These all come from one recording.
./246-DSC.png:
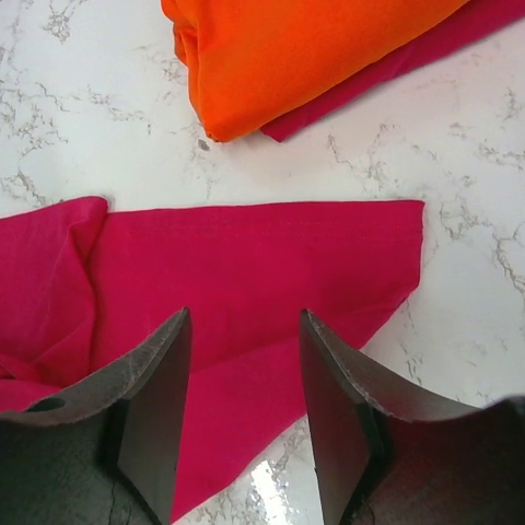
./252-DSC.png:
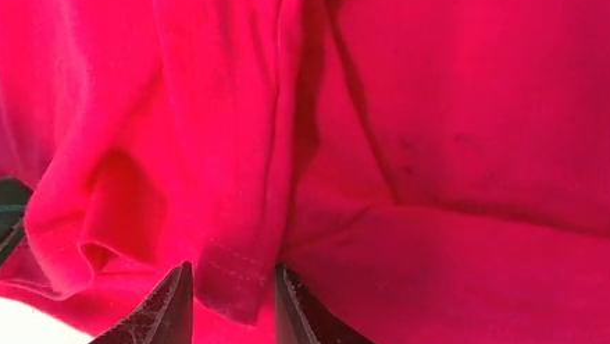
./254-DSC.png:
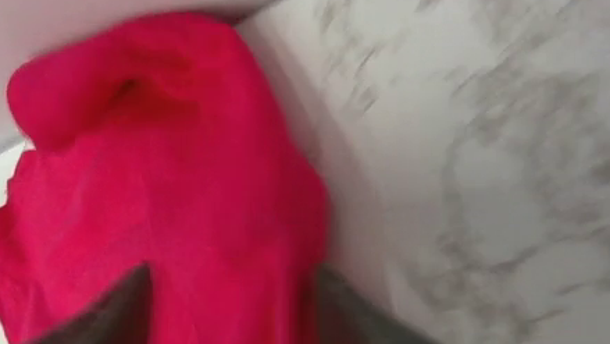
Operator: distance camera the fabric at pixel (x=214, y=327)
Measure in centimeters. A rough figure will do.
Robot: 19 cm
